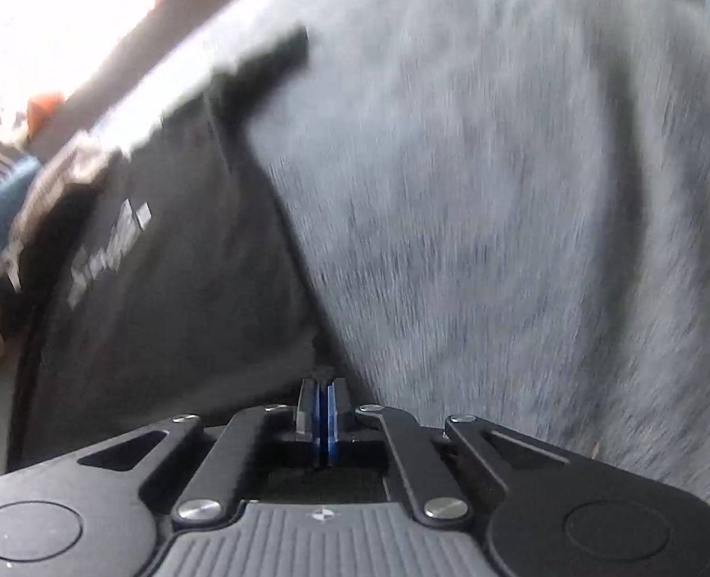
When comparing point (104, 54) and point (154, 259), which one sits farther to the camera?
point (104, 54)

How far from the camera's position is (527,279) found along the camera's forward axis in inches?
6.51

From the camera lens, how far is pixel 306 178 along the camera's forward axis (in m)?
0.275

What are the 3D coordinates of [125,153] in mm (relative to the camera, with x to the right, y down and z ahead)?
(-344, -207, 547)

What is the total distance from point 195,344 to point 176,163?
0.242m

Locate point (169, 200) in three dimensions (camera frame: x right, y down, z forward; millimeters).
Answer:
(-174, -84, 365)

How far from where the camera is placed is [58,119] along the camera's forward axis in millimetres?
1392

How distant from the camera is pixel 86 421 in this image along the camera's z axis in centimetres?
28.0

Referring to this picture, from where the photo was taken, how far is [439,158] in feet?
0.725

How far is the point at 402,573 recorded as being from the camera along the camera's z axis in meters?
0.046

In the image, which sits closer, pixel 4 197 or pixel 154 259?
pixel 154 259

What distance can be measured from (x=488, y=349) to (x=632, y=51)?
0.197 metres

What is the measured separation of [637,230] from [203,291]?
0.252 metres

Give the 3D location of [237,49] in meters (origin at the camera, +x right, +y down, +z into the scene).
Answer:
(-0.160, -0.337, 0.507)

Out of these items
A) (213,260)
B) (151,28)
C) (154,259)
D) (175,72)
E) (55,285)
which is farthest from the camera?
(151,28)

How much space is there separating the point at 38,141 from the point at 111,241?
1641 mm

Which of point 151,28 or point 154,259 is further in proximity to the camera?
point 151,28

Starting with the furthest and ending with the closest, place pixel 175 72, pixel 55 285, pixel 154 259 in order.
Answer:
pixel 175 72
pixel 55 285
pixel 154 259

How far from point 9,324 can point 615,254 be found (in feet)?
2.450

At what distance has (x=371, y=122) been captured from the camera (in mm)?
267

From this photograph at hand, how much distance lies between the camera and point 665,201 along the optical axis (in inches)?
5.61

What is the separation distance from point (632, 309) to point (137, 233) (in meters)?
0.404

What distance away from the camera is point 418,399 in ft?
0.554
